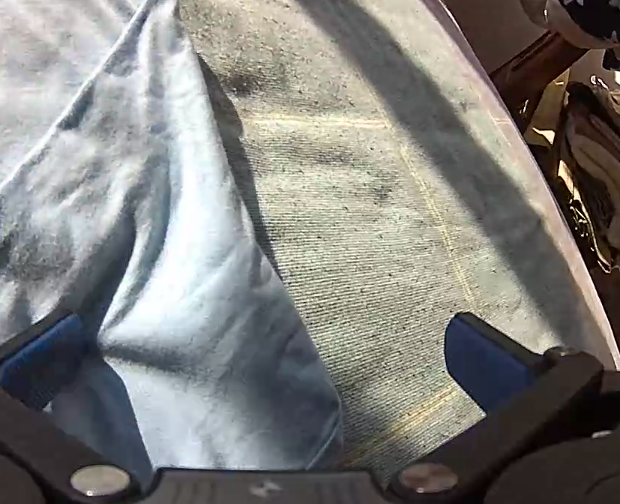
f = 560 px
What depth does the camera see the surface at (334, 437) at? Maybe 181 millimeters.
Compare the surface at (173, 177) with the surface at (55, 439): which one is closer to the camera? The surface at (55, 439), I think.
camera to the surface at (16, 37) distance pls That's 166 millimeters.
Which is closer: the surface at (289, 322), the surface at (484, 1)? The surface at (289, 322) sits closer.
depth from camera for the surface at (61, 40) I'd say 179 millimeters.
distance the surface at (289, 322) and the surface at (173, 177) ~62 millimeters
Please compute the straight-line distance between the surface at (55, 439) and the surface at (16, 37). Looks like 156 millimeters.
